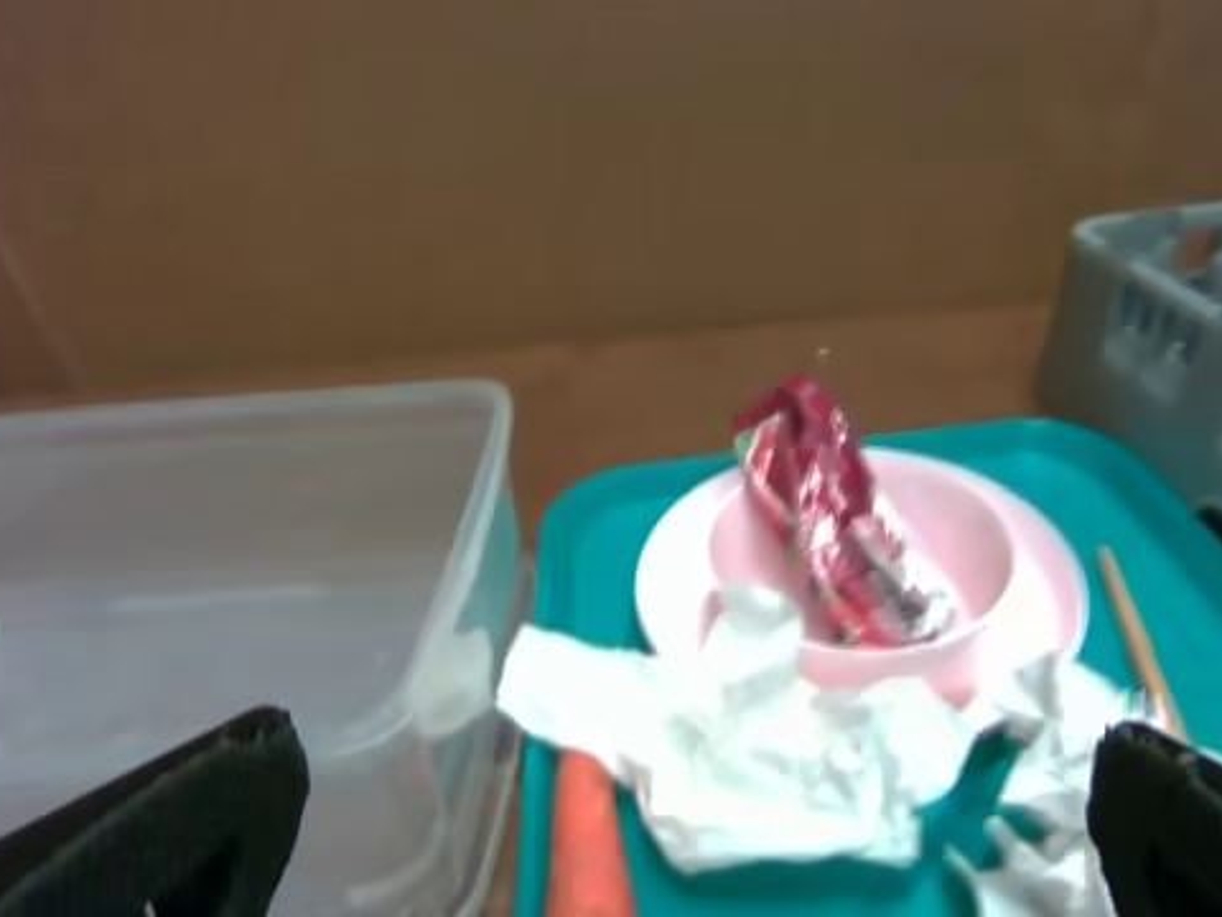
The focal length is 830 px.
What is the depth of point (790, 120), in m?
0.545
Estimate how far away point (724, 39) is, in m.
0.516
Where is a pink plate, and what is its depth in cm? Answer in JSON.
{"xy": [989, 538], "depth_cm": 32.9}
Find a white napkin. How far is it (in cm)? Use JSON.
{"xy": [775, 767], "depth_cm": 25.7}
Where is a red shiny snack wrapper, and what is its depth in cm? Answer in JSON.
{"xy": [808, 475], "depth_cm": 34.8}
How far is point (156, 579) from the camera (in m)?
0.405
